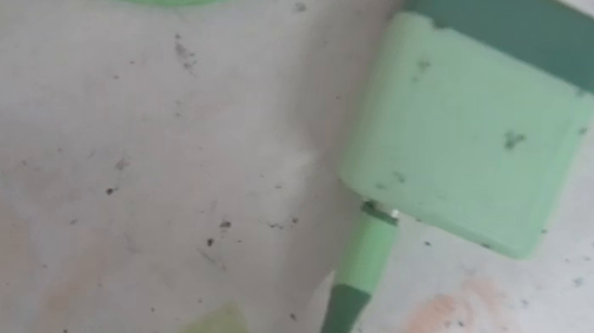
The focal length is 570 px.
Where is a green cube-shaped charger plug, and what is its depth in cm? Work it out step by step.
Location: (491, 62)
Edge pixels: (376, 61), (579, 145)
Apparent size = √((579 − 376)² + (145 − 61)²) = 220 px
Real size ≈ 4.1 cm
Distance from the camera = focal length × real size / apparent size = 570 × 4.1 / 220 = 10.6 cm
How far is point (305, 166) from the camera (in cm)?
12.8
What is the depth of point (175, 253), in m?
0.127
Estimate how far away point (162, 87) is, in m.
0.125
